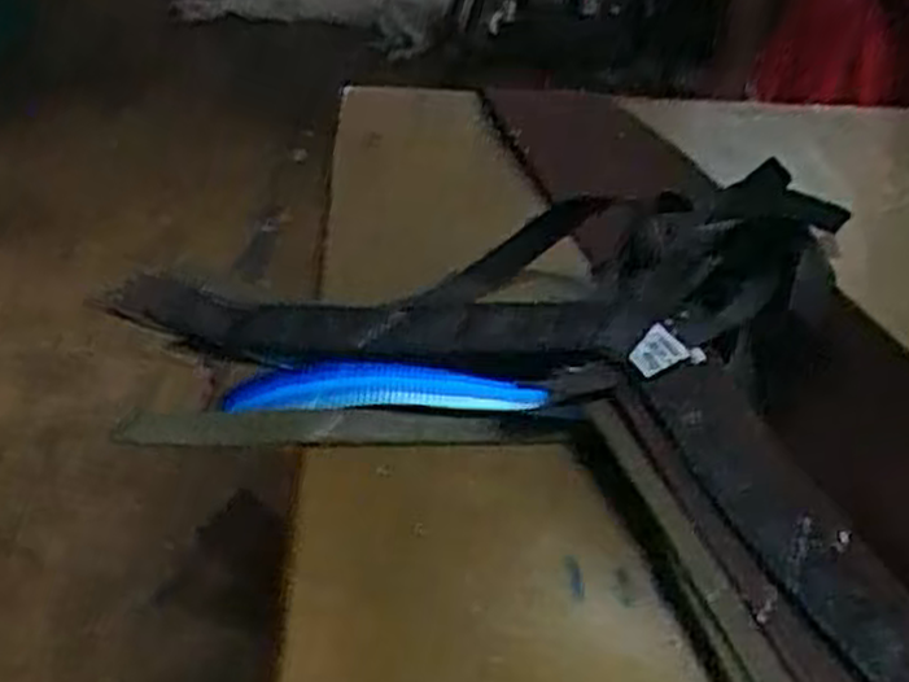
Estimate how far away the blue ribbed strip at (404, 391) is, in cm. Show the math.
Edges: (228, 391), (547, 391)
Real size ≈ 13.6 cm
Apparent size = 547 - 228 = 319 px
Focal length ≈ 1020 px
Distance = focal length * real size / apparent size = 1020 * 13.6 / 319 = 43.5 cm
